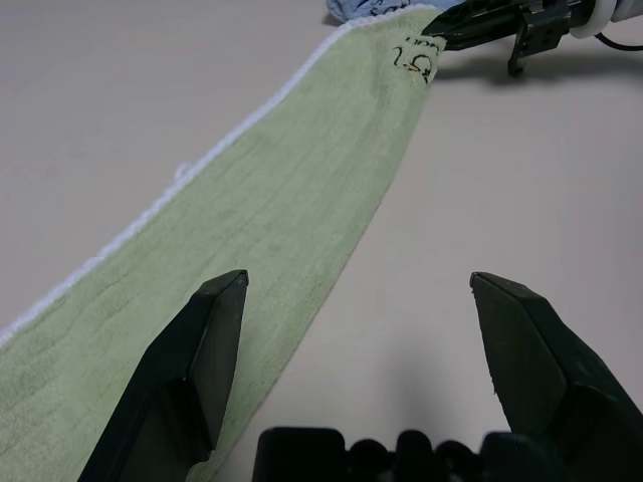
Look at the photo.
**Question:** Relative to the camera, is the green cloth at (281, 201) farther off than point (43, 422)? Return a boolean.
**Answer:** true

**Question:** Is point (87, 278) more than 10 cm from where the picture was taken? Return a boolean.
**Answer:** true

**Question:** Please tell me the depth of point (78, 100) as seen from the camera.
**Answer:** 34.9 cm

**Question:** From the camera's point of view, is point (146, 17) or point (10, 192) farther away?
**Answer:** point (146, 17)

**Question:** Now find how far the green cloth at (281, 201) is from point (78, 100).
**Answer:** 23.9 cm

